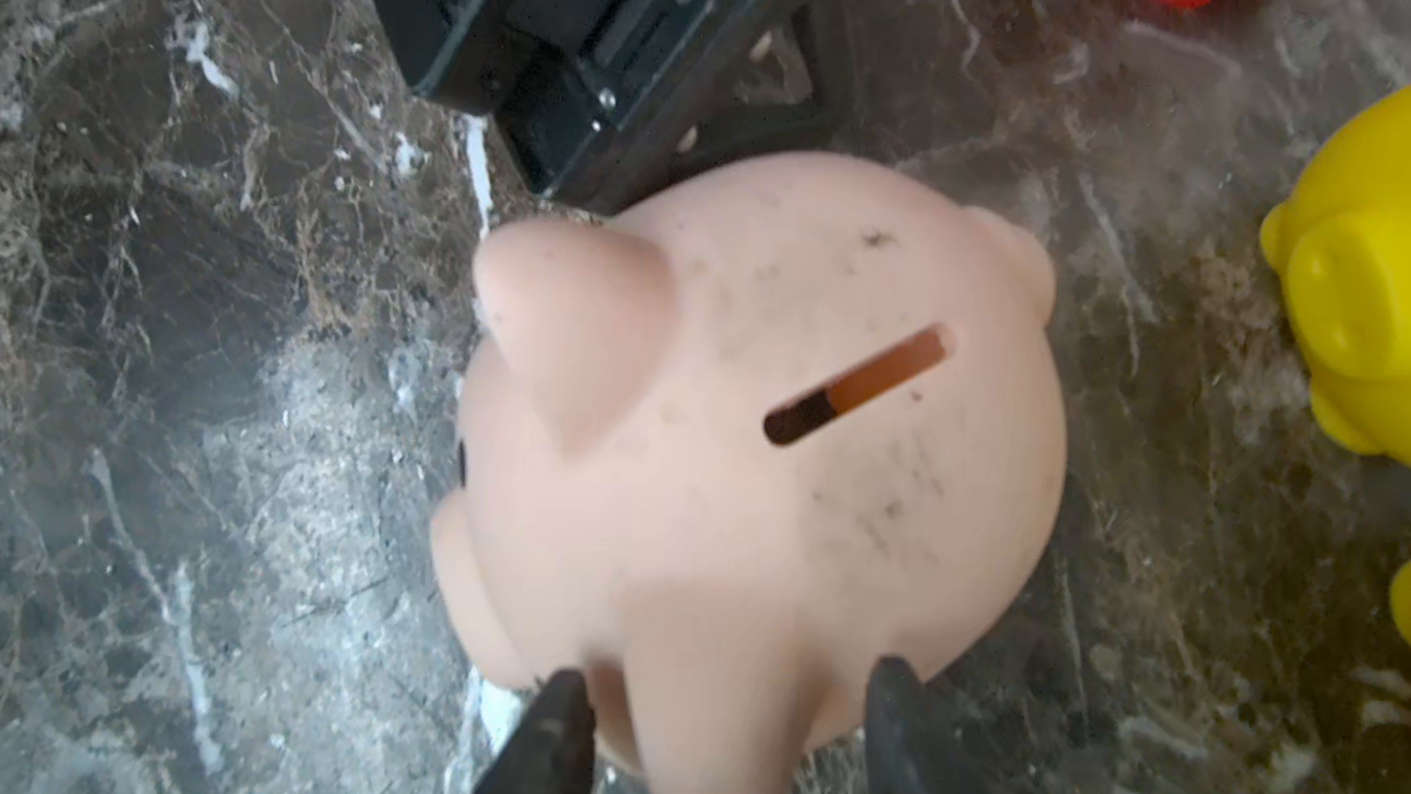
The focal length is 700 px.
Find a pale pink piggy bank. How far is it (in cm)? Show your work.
Location: (762, 410)
Edges: (535, 220), (952, 661)
Apparent span = sqrt((952 - 535)^2 + (661 - 220)^2) = 607 px
Actual span ≈ 8.8 cm
Depth = focal length * actual span / apparent span = 700 * 8.8 / 607 = 10.1 cm
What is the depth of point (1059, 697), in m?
0.185
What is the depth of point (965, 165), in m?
0.220
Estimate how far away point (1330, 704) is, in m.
0.189
